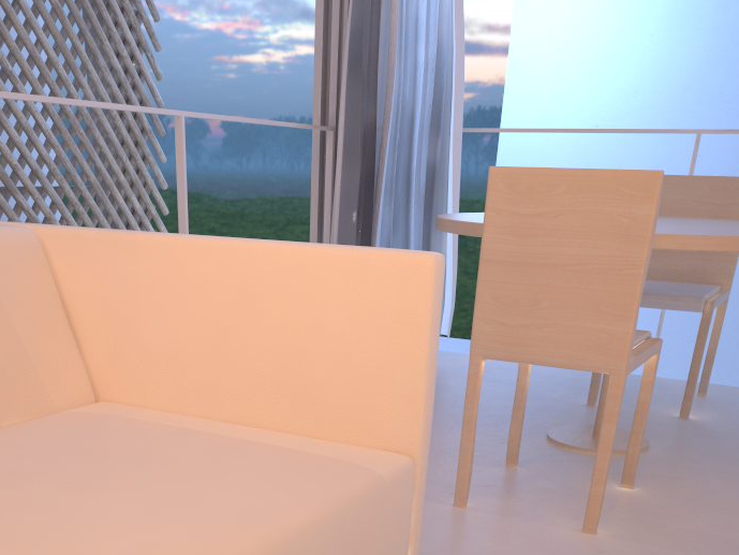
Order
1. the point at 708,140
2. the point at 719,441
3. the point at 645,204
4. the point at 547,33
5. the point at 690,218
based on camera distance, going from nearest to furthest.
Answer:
the point at 645,204
the point at 719,441
the point at 690,218
the point at 708,140
the point at 547,33

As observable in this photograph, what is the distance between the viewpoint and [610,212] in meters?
1.09

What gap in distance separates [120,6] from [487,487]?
3.78 meters

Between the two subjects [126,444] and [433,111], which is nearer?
[126,444]

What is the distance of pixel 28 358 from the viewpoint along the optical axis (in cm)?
79

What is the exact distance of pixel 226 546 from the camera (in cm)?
49

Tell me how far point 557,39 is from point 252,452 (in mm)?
8108

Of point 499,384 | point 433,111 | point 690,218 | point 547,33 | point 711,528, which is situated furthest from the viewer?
point 547,33

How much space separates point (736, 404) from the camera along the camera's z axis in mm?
1897

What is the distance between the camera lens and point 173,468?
61 centimetres

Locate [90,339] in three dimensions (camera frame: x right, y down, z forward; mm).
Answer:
(-256, 51, 843)

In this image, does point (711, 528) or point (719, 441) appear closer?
point (711, 528)

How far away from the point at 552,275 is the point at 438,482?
1.13 ft

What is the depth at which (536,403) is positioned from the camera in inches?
72.2

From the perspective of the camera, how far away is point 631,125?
8161mm

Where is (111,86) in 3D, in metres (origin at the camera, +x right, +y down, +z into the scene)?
(-1.12, -0.77, 4.34)

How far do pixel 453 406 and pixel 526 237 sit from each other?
701 millimetres

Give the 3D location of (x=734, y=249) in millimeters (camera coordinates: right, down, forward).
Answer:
(451, -24, 1228)

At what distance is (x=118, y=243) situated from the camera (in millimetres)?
818

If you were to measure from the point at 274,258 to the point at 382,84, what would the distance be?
5.18 feet

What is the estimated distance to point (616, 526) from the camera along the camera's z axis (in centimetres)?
114

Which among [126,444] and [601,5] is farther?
[601,5]

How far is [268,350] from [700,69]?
776cm
